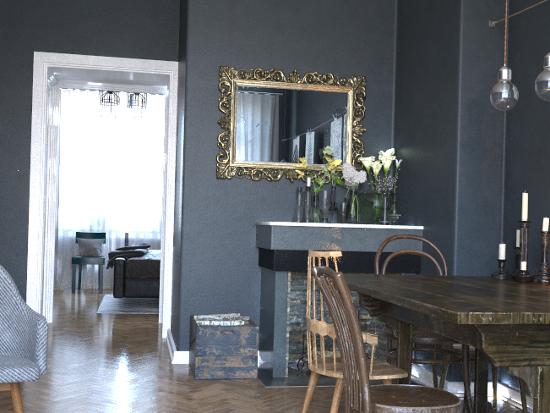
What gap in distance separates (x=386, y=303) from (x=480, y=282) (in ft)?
1.36

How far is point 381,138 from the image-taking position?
17.6 feet

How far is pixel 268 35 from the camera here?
5242 millimetres

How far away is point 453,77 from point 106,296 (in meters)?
6.28

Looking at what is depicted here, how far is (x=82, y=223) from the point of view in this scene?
34.5 ft

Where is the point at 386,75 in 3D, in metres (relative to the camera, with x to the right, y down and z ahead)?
(0.80, -0.94, 5.39)

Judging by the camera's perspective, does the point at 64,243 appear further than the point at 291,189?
Yes

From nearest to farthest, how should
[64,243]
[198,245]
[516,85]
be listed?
[516,85] → [198,245] → [64,243]

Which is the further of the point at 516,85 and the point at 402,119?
the point at 402,119

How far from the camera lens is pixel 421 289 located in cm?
271

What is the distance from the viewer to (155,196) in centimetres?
1066

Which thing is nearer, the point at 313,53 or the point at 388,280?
the point at 388,280

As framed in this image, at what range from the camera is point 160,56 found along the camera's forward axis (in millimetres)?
6239

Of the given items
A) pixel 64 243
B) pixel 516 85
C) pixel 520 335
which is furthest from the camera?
pixel 64 243

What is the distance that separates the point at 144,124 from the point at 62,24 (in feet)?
15.2

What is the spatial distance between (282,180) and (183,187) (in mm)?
687

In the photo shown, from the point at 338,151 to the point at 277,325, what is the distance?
137 cm

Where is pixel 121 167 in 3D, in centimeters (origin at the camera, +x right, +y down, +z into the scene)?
(-216, -55, 1060)

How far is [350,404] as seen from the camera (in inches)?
95.0

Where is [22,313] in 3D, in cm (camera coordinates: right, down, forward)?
(-99, 42, 294)

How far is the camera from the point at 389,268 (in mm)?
4752

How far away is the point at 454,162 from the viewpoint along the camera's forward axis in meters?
4.33

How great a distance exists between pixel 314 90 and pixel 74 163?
606 cm
